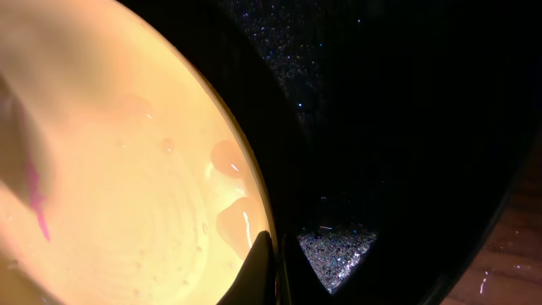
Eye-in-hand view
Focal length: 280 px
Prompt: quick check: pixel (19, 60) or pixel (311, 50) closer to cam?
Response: pixel (311, 50)

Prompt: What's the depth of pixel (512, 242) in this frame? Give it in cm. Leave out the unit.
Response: 8.2

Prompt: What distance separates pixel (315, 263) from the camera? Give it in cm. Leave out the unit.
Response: 10.3

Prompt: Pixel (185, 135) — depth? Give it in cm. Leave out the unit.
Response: 10.1

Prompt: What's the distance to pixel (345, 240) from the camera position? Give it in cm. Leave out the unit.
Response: 9.7

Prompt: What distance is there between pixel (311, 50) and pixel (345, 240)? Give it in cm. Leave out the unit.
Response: 6.5

